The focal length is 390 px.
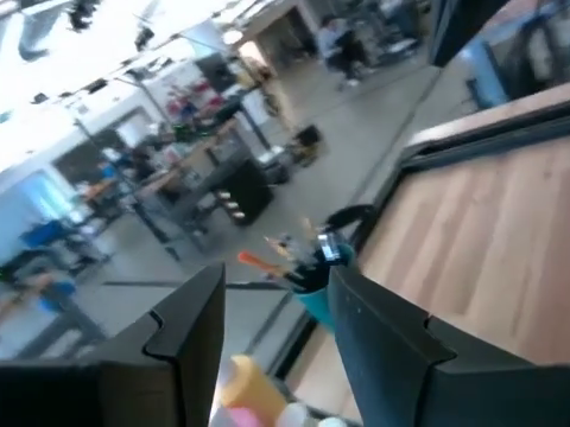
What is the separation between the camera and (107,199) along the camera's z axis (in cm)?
378.1

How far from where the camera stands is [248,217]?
142.18 inches

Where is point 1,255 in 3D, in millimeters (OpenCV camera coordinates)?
(-2568, 381, 3255)

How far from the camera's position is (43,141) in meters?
3.522

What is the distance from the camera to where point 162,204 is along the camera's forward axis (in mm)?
3435

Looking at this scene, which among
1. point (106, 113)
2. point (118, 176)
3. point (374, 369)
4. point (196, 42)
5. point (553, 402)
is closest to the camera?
point (553, 402)

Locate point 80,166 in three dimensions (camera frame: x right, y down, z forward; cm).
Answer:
(-203.9, -46.9, 366.3)

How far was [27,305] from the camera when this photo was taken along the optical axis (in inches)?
99.77

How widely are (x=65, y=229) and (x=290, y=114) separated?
2933mm

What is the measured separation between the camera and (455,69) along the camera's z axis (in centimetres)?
397.5

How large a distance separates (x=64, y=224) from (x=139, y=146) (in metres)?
1.077

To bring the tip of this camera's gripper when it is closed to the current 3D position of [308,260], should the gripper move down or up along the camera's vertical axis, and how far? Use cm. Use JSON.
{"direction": "down", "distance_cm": 3.3}

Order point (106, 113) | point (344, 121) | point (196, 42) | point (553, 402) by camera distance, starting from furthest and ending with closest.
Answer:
point (344, 121), point (196, 42), point (106, 113), point (553, 402)

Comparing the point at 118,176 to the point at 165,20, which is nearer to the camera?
the point at 118,176

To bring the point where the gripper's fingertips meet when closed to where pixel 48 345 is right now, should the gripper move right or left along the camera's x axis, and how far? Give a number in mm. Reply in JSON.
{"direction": "left", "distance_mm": 1681}

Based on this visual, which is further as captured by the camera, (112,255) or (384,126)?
(112,255)

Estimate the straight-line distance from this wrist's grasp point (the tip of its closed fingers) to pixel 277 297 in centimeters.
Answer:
228.3

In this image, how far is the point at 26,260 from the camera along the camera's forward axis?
132.40 inches

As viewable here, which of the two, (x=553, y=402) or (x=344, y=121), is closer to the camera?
(x=553, y=402)

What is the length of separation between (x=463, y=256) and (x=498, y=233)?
0.050 m

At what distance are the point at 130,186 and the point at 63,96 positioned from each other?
1.159 metres

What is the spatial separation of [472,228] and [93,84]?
13.391 feet

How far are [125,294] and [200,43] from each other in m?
2.865

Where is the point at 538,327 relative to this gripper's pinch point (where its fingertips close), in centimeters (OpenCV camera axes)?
(22.1, 8.1, 24.4)

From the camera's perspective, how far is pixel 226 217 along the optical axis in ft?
13.529

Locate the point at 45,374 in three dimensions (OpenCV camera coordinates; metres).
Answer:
(-0.022, 0.015, 0.033)

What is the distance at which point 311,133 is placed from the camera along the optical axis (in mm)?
4294
